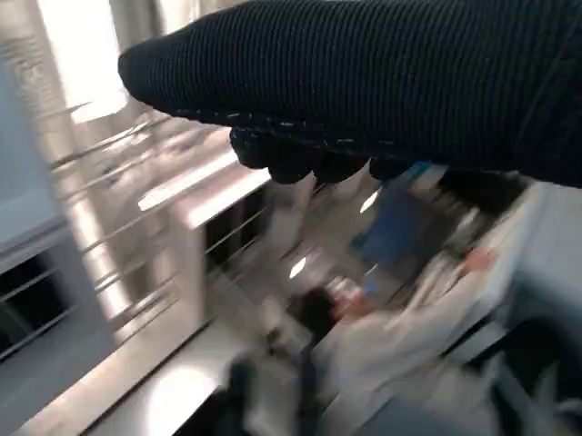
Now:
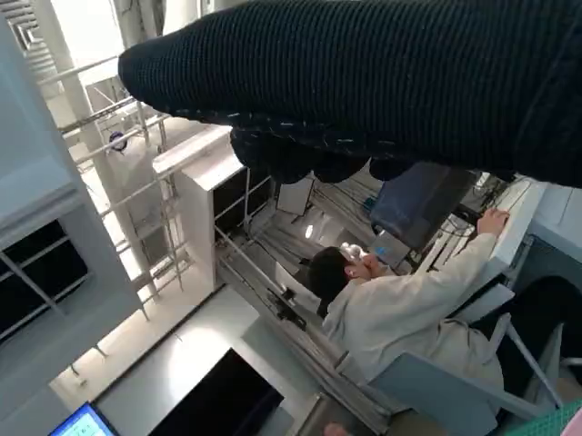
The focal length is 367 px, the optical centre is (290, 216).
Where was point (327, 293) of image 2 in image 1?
[317, 331]
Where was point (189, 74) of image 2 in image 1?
on the gripper
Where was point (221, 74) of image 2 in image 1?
on the gripper
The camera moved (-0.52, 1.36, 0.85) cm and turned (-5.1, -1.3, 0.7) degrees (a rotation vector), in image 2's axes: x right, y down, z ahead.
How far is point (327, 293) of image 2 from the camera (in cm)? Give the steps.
Match in image 1: (317, 331)
Lens distortion: small
With the camera's turn undone = (317, 331) rotated by (5.1, 1.3, -0.7) degrees = (326, 296)
Shift in y = 296 - 293 = 3 px, too small to triangulate
Estimated depth: about 129.6 cm
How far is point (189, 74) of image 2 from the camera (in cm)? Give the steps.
Match in image 1: it moves with the camera, so can't triangulate
Estimated depth: about 7.5 cm
